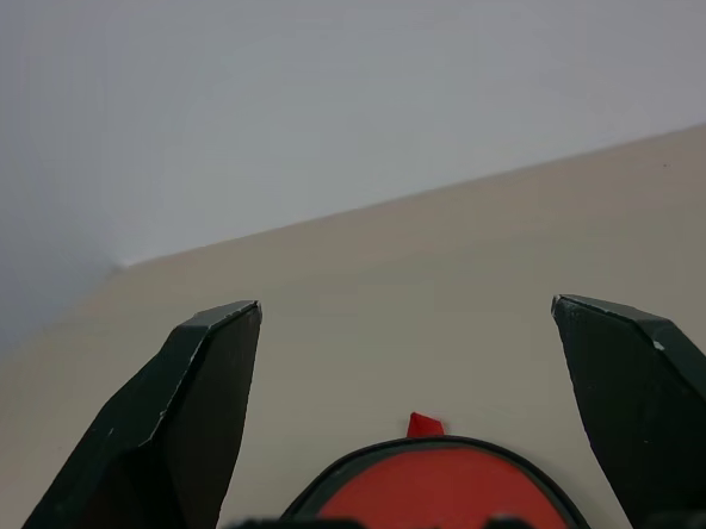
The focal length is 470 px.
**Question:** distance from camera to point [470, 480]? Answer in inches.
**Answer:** 8.8 in

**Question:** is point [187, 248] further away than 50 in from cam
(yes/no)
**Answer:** no

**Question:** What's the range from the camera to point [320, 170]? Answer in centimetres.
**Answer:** 69.7 cm

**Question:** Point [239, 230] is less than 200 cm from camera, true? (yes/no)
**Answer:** yes

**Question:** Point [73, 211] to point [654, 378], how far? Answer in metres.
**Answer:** 0.946 m

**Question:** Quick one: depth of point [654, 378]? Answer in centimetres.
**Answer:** 7.0 cm

